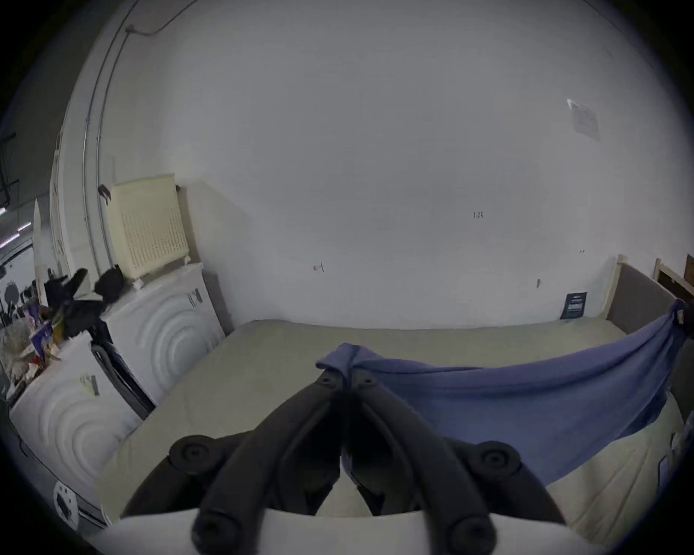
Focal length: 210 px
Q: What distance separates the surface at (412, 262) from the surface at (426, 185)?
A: 29.1 cm
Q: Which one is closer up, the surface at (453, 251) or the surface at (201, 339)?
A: the surface at (453, 251)
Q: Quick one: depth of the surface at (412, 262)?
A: 78.8 cm
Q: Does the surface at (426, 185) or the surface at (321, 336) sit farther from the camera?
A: the surface at (321, 336)
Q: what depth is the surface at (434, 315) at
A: 84.0 cm
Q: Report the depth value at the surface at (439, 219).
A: 70.8 cm
